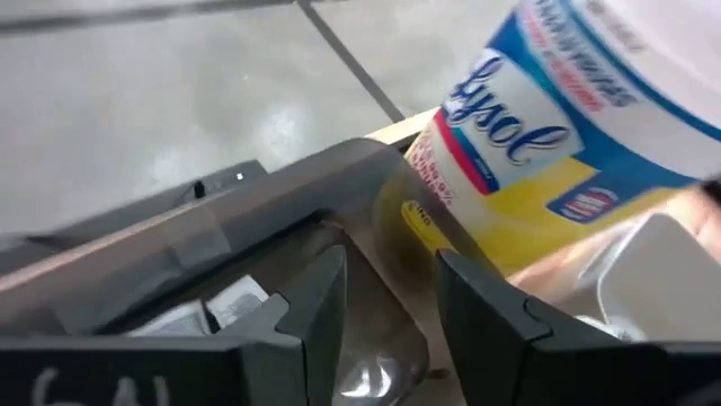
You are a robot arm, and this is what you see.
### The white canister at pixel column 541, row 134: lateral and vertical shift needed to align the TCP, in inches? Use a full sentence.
In the wrist camera view, aligning the jaws with the white canister at pixel column 541, row 134 takes a move of 2.3 inches to the right and 1.3 inches up.

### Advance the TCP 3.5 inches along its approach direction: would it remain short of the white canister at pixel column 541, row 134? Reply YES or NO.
NO.

